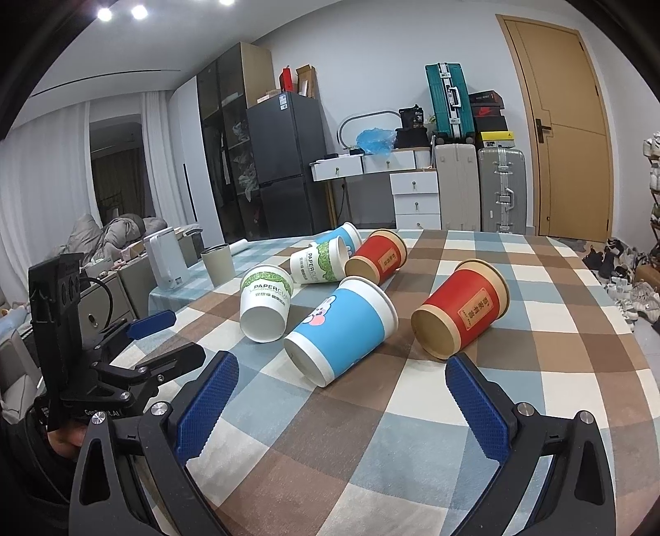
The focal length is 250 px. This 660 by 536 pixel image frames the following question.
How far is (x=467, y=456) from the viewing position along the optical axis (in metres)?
0.112

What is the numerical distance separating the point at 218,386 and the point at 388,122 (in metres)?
2.296

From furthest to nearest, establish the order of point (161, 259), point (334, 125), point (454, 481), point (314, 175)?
point (334, 125) → point (314, 175) → point (161, 259) → point (454, 481)

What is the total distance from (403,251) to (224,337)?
287 millimetres

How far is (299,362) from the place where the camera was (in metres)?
0.206

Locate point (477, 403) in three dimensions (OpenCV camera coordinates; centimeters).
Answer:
(5.4, 4.9, 7.1)

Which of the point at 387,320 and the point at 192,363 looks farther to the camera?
the point at 387,320

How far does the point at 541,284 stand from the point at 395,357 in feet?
0.862

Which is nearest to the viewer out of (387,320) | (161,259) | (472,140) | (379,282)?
(387,320)

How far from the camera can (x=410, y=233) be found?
606 millimetres

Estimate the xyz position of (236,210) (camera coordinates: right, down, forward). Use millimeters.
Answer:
(-998, -619, 2529)

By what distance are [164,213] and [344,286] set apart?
319.3 centimetres

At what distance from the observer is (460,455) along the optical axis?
11.5 centimetres

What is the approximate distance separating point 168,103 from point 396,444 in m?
3.814

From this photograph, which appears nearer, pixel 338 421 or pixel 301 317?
pixel 338 421

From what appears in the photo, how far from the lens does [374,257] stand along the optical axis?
0.348m

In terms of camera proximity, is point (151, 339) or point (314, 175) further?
point (314, 175)

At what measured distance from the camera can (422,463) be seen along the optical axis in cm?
11.8

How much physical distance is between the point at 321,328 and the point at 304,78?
107.12 inches

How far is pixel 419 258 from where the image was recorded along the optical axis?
443 mm

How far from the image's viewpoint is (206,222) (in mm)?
2690

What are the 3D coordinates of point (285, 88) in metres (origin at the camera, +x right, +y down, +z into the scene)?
(-0.442, -1.742, 1.980)

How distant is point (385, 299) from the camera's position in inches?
8.49
